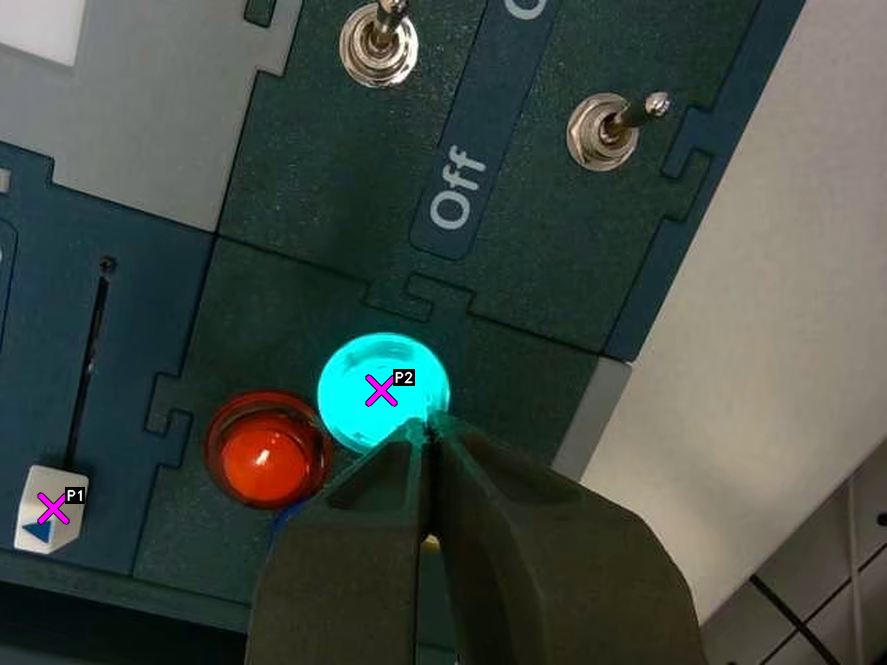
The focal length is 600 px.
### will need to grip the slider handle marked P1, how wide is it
0.6 in

